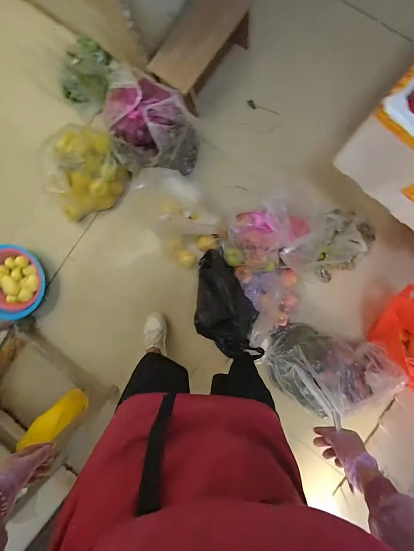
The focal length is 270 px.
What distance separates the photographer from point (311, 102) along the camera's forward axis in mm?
1172

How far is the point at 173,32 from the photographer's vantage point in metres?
1.10

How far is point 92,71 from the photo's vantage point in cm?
122.9

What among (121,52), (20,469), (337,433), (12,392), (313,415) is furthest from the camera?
(12,392)

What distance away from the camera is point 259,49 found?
1.20m

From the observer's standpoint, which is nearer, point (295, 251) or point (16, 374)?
point (295, 251)

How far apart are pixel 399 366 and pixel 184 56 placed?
1481 mm

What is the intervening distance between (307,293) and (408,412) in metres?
0.59

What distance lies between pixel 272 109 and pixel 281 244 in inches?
26.19

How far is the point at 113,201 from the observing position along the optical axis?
1235mm

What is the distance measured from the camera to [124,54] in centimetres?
114.4

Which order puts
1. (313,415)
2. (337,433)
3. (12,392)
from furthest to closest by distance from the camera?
(12,392), (313,415), (337,433)

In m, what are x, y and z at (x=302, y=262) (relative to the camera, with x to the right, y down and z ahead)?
(0.385, -0.051, 1.089)

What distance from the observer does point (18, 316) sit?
4.031ft

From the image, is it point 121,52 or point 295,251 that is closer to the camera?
point 295,251

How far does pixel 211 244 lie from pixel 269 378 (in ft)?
1.94

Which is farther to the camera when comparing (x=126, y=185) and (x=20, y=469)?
(x=126, y=185)

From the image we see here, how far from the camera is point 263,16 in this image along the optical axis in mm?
1140

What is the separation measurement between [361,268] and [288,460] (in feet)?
3.08

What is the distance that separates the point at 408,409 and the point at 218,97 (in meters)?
1.53

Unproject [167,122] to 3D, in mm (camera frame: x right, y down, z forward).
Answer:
(-148, -572, 1006)

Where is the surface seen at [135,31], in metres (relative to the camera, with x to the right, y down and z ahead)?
(-0.265, -0.910, 1.006)

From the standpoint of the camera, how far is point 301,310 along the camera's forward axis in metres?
1.13
